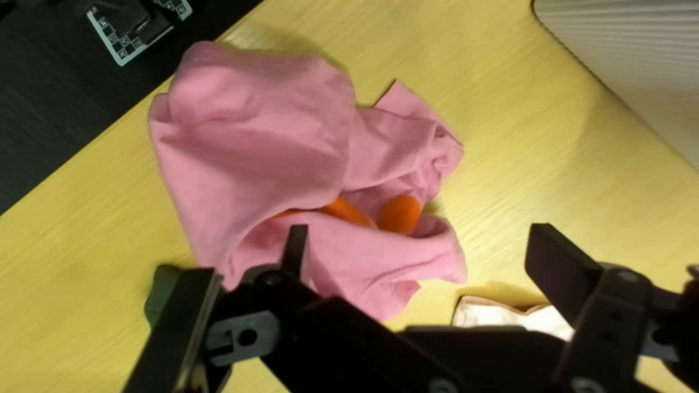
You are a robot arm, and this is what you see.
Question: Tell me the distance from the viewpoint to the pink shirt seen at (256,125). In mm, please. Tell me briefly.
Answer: Around 267 millimetres.

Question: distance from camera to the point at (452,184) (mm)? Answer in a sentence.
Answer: It's about 353 millimetres away.

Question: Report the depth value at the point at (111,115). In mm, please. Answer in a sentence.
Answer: The camera is 1053 millimetres from the point at (111,115).

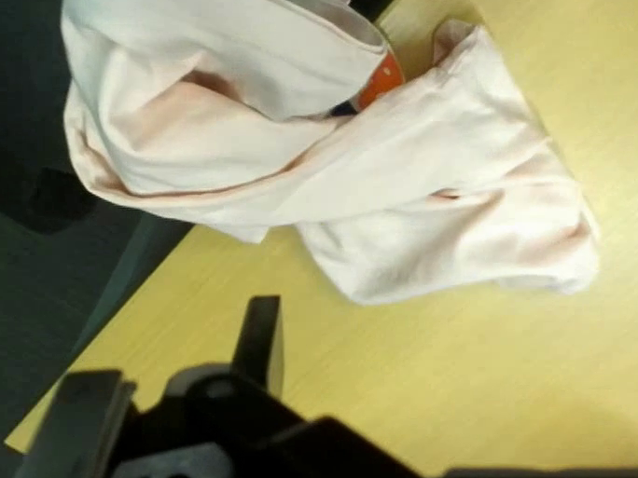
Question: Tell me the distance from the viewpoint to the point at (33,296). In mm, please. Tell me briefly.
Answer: Around 1431 millimetres.

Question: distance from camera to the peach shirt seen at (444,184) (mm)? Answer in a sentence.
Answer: It's about 393 millimetres away.

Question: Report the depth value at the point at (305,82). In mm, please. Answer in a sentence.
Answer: The camera is 309 millimetres from the point at (305,82).

